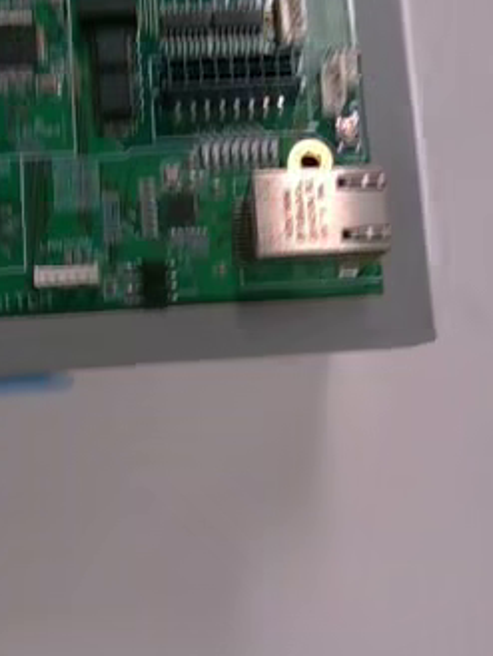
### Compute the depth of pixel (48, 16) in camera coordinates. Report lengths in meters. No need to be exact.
0.16 m

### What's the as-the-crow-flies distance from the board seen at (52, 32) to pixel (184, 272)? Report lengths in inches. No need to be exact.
2 in

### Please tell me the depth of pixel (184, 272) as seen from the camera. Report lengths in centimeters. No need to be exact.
16 cm

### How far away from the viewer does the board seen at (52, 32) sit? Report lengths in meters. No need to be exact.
0.16 m

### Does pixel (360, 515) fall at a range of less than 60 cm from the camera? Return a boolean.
True

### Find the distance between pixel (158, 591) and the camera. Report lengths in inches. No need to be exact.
11 in

